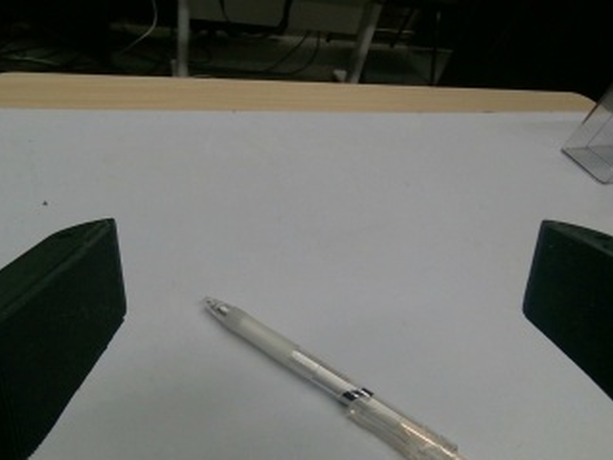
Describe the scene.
A pen with a clear barrel and a pale grip lies on a white surface between two dark gripper fingers. A clear plastic object is partly visible at the right edge. Behind the table's light wood edge, the background is dark, with some cables and metal legs.

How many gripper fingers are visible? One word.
Two

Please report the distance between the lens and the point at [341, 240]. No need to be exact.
0.28 m

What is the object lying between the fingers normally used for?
Writing

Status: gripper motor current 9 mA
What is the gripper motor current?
The gripper motor current is 9 mA.

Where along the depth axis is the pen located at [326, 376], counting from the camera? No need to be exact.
0.20 m

